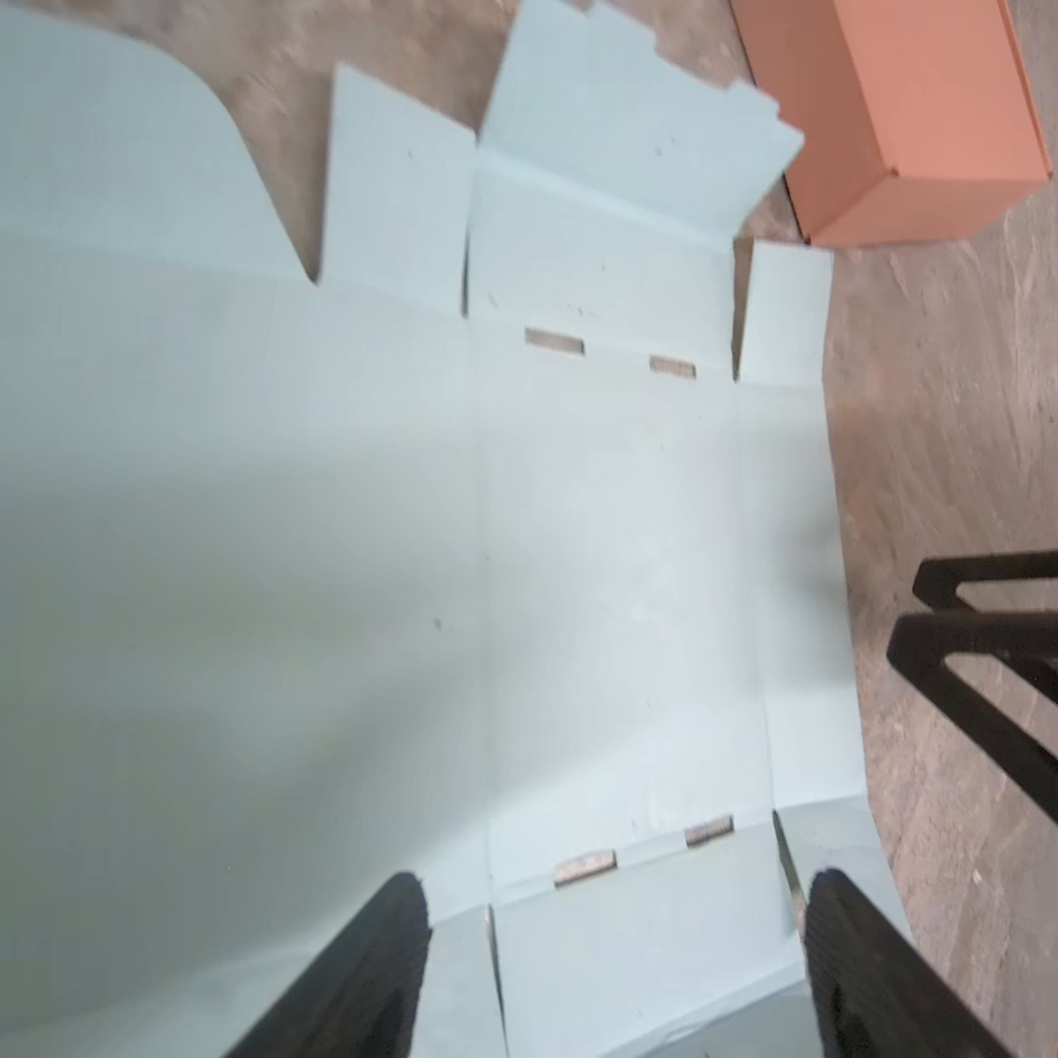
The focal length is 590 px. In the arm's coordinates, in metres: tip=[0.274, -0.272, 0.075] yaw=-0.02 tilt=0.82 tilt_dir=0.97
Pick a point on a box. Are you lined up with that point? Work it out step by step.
Box: at (894, 78)
Going straight down, the gripper lands at: (469, 821)
Error right in the image ≈ 0.137 m
Error up in the image ≈ 0.245 m
Image right, in the arm's axes = (cos(yaw), sin(yaw)) = (cos(-0.02), sin(-0.02)) = (1.000, -0.020)
Image up, in the arm's axes = (-sin(yaw), cos(yaw)) = (0.020, 1.000)
Move = error right * image right + error up * image up = 0.137 * (1.000, -0.020) + 0.245 * (0.020, 1.000) = (0.142, 0.242) m
Goal = tip + move = (0.274, -0.272) + (0.142, 0.242) = (0.416, -0.030) m
Distance to move = sqrt(0.142^2 + 0.242^2) = 0.281 m
Lined up (within 0.02 m)? 0.281 >= 0.02, so no
